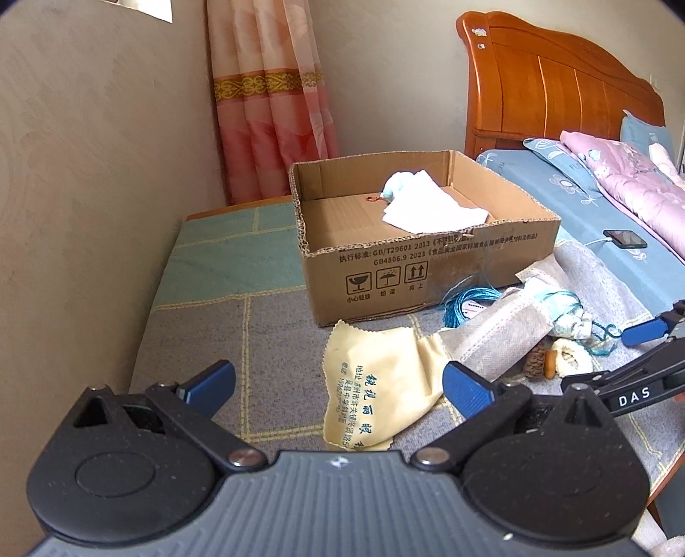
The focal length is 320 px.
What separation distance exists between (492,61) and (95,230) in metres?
1.35

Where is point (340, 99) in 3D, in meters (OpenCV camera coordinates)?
(0.005, -0.726, 1.075)

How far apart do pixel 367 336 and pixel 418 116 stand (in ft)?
4.00

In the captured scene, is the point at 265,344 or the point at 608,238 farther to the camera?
the point at 608,238

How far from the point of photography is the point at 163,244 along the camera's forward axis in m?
0.39

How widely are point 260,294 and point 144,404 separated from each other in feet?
0.78

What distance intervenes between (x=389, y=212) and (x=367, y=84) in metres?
0.99

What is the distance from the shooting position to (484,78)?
93.1 centimetres

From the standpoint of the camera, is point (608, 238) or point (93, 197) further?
point (608, 238)

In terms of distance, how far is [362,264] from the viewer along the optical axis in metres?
0.24

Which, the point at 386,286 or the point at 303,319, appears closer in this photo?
the point at 386,286

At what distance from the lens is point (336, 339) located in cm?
24.2

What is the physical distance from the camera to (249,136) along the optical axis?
2.445ft

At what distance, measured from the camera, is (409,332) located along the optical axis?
9.08 inches

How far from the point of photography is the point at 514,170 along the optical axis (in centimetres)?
90.7

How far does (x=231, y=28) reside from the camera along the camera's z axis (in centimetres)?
57.4

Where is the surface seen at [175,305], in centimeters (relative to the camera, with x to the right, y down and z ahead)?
(-17.3, 1.8, 30.6)

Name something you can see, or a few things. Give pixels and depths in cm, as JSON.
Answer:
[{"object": "wall", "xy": [86, 193], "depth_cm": 21.1}, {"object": "yellow cloth", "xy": [377, 394], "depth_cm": 21.2}, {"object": "wooden headboard", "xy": [557, 86], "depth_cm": 94.9}, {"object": "white cloth", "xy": [433, 210], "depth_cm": 35.6}, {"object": "open cardboard box", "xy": [428, 266], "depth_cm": 25.2}, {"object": "curtain", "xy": [270, 99], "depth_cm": 70.5}]
